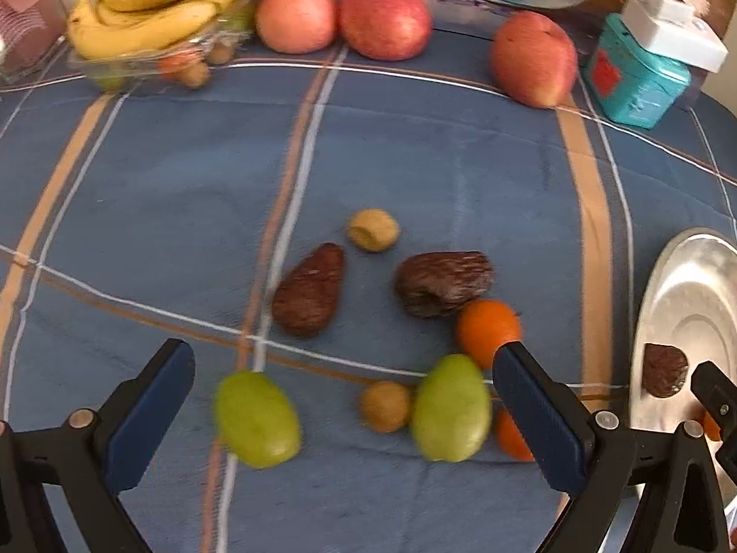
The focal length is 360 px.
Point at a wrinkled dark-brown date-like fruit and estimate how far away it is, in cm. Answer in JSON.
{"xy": [433, 284], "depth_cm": 16.3}
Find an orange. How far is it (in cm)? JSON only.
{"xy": [488, 324], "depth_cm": 15.4}
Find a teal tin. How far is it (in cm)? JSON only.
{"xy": [631, 92], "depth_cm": 20.9}
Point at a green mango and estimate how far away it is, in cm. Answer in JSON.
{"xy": [452, 398], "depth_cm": 14.1}
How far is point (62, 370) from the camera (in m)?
0.17
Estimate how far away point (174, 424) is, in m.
0.16
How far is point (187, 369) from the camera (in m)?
0.09
